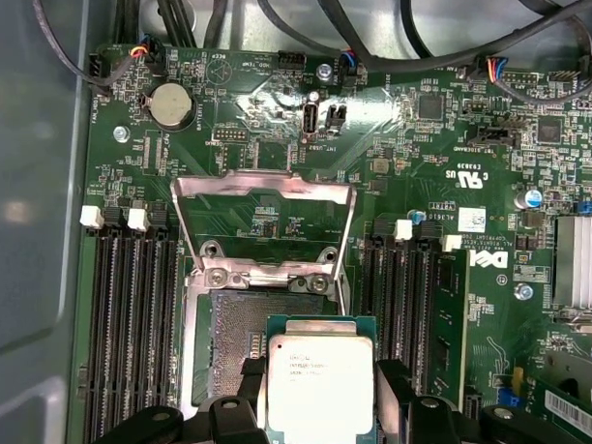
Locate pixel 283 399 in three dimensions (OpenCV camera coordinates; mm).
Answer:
(-5, 67, 143)

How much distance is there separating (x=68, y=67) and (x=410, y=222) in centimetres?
15.6

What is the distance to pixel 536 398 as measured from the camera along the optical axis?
156mm

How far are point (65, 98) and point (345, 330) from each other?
0.515 ft

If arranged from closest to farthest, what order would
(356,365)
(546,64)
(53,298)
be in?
(356,365) < (53,298) < (546,64)

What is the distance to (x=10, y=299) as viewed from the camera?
0.142m

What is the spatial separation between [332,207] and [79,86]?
13.0cm

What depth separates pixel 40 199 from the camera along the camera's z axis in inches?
6.14

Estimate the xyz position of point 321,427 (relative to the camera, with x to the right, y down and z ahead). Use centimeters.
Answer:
(1.0, 7.8, 14.3)

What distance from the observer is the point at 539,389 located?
154 mm

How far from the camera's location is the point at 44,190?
0.517 feet

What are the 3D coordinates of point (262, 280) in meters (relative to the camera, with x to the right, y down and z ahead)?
(-0.015, 0.026, 0.173)

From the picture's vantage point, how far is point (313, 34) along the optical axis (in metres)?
0.198

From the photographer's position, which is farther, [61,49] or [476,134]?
[476,134]

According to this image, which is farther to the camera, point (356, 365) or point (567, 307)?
point (567, 307)

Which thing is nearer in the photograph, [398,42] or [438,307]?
[438,307]

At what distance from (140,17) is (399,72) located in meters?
0.138

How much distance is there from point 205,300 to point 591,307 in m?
0.176

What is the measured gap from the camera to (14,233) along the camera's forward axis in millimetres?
142

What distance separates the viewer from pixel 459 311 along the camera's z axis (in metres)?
0.150

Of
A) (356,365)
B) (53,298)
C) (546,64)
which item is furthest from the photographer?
(546,64)

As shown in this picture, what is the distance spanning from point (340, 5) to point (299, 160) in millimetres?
67

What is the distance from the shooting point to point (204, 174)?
7.17 inches
